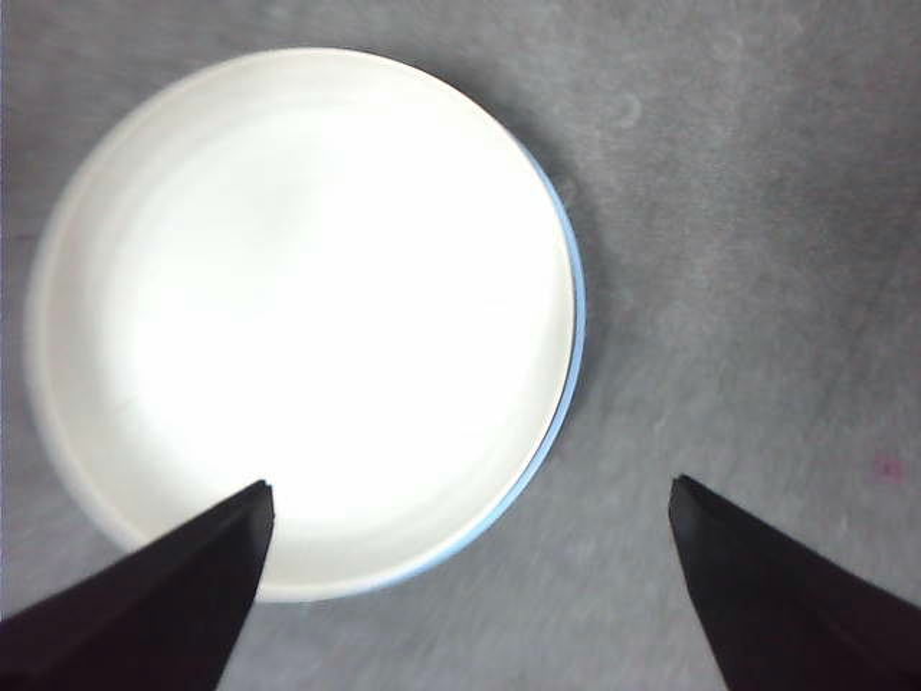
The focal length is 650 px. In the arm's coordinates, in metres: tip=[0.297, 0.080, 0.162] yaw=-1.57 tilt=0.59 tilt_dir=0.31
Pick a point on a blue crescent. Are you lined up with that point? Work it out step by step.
Blue crescent: pixel (579, 323)
Going straight down, the gripper lands at: (541, 484)
Error right in the picture ~ 0.017 m
Error up in the picture ~ 0.059 m
Picture right, in the arm's axes = (cos(yaw), sin(yaw)) = (cos(-1.57), sin(-1.57)) = (0.001, -1.000)
Picture up, in the arm's axes = (-sin(yaw), cos(yaw)) = (1.000, 0.001)
Move = error right * picture right + error up * picture up = 0.017 * (0.001, -1.000) + 0.059 * (1.000, 0.001) = (0.059, -0.017) m
Target = tip + move = (0.297, 0.080) + (0.059, -0.017) = (0.356, 0.063) m
Length of the move = sqrt(0.059**2 + (-0.017)**2) = 0.061 m
Lined up (within 0.02 m)? 0.061 >= 0.02, so no
